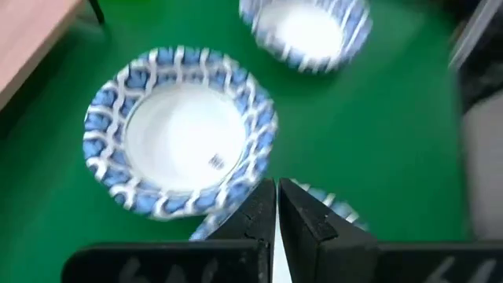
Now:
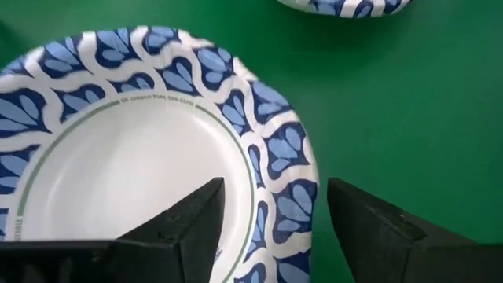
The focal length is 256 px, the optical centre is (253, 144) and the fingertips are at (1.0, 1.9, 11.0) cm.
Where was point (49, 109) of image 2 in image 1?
[150, 81]
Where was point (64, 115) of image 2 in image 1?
[155, 86]
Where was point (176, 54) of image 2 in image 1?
[220, 69]
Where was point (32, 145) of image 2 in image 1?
[137, 97]
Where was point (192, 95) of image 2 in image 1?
[220, 92]
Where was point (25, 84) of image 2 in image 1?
[146, 67]
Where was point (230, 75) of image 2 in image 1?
[243, 85]
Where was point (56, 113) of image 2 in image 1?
[152, 84]
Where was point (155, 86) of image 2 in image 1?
[202, 83]
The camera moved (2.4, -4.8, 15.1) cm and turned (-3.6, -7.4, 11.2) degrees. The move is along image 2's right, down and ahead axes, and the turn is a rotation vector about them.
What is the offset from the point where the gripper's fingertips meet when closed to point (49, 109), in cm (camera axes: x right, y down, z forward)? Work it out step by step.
Match in image 1: (150, 81)
Lens distortion: small
With the camera's turn undone = (150, 81) rotated by (3.6, 7.4, -11.2) degrees = (174, 85)
Shift in x = 174 - 49 = 125 px
Pixels from centre = 174 - 253 = -79 px
Depth = (focal length * move right - pixels from centre * move ahead) / shift = (256 * 2.4 - (-79) * 15.1) / 125 = (614.4 - (-1192.9)) / 125 = 1807.3 / 125 = 14.5 cm
Right of the camera ≈ -11.8 cm
Down from the camera ≈ -2.0 cm
From the fingertips = (right, down, depth) - fingertips = (-11.8, -2.0, 14.5) - (1.0, 1.9, 11.0) = (-12.8, -3.9, 3.5) cm
Between the fingers? no
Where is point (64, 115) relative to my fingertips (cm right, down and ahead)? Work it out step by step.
Match in image 1: (155, 86)
Lens distortion: small
With the camera's turn undone = (155, 86) rotated by (3.6, 7.4, -11.2) degrees = (180, 88)
Shift in x = 180 - 64 = 116 px
Pixels from centre = 180 - 253 = -73 px
Depth = (focal length * move right - pixels from centre * move ahead) / shift = (256 * 2.4 - (-73) * 15.1) / 116 = (614.4 - (-1102.3)) / 116 = 1716.7 / 116 = 14.8 cm
Right of the camera ≈ -11.1 cm
Down from the camera ≈ -1.7 cm
From the fingertips = (right, down, depth) - fingertips = (-11.1, -1.7, 14.8) - (1.0, 1.9, 11.0) = (-12.1, -3.6, 3.8) cm
Between the fingers? no
